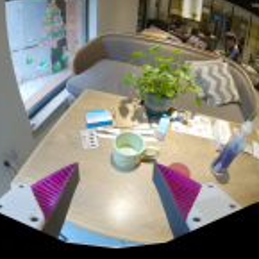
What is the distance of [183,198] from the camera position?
94 mm

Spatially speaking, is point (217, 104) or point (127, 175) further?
point (217, 104)

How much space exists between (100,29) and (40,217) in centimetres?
210.0

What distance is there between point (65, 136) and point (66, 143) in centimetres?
3.9

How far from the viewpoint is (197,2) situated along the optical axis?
332.7 cm

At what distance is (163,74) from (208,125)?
0.36 metres

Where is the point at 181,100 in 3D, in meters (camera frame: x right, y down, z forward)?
(0.436, -0.227, 1.240)

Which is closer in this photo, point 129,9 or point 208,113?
point 208,113

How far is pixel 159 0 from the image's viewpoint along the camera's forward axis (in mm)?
4235

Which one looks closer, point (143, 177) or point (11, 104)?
point (143, 177)

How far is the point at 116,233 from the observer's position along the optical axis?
353mm

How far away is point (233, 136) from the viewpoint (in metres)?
0.42

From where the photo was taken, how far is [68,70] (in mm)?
1566

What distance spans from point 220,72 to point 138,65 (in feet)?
2.90

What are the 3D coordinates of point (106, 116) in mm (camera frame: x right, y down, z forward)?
(-96, -51, 640)

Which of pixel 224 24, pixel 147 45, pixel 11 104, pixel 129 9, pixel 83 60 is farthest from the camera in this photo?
pixel 224 24

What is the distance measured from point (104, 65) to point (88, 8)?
0.79 metres

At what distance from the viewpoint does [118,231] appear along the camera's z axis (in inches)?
14.07

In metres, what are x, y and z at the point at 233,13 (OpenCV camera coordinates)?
(4.234, -4.179, 3.615)

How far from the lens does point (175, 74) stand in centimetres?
60.1

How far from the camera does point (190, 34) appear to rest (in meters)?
1.76

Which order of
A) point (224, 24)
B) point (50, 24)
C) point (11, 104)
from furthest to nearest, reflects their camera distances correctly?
1. point (224, 24)
2. point (50, 24)
3. point (11, 104)

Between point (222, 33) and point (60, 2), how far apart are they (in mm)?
6046
